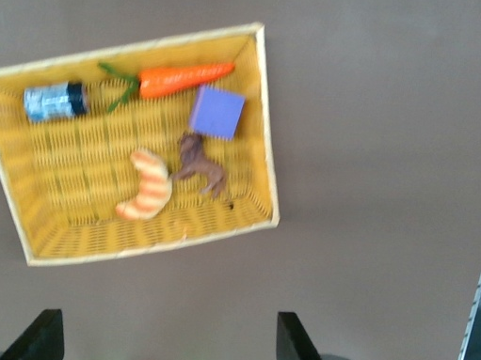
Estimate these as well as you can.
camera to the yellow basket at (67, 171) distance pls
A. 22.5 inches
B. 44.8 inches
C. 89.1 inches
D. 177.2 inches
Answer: A
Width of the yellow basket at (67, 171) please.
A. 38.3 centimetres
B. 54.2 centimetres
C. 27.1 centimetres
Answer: A
